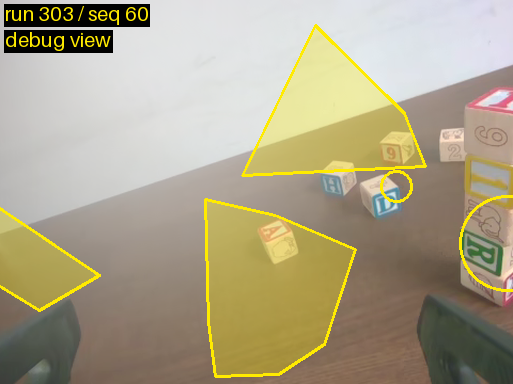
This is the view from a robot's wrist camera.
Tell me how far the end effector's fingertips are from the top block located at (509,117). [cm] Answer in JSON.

{"value_cm": 17.4}

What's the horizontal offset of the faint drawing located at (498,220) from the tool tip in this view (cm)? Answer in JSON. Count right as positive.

{"right_cm": 15.4}

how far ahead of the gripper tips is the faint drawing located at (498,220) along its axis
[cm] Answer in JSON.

{"value_cm": 11.3}

